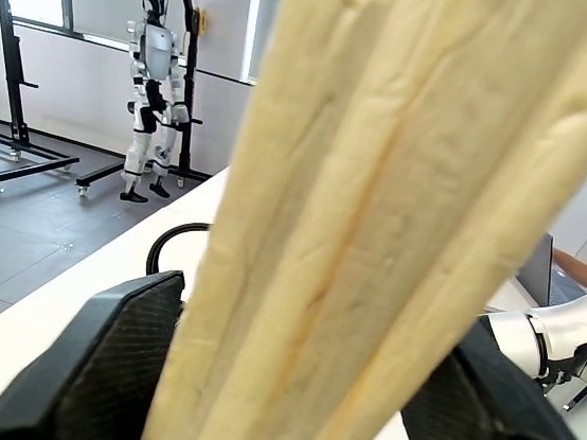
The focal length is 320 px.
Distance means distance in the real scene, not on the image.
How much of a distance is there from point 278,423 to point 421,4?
2.98 inches

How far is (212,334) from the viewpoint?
0.061m

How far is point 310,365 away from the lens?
0.060 metres

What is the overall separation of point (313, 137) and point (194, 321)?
41 mm

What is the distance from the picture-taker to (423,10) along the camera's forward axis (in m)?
0.049

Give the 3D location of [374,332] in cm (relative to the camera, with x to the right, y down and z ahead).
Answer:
(1.5, 2.1, 5.9)

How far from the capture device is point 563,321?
31.7cm

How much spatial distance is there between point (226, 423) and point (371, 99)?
66 mm

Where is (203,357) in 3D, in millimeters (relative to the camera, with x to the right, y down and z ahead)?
(-18, 27, 61)

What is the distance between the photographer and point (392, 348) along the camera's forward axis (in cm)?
6.0

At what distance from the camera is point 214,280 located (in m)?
0.061

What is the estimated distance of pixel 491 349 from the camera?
6.0 centimetres

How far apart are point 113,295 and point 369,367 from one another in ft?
0.180

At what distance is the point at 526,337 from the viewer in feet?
1.025

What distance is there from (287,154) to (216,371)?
44 millimetres

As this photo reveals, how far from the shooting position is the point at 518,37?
5.0 centimetres

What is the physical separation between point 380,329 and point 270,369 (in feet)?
0.074

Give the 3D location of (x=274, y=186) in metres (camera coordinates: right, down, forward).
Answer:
(-0.003, -0.006, 0.058)
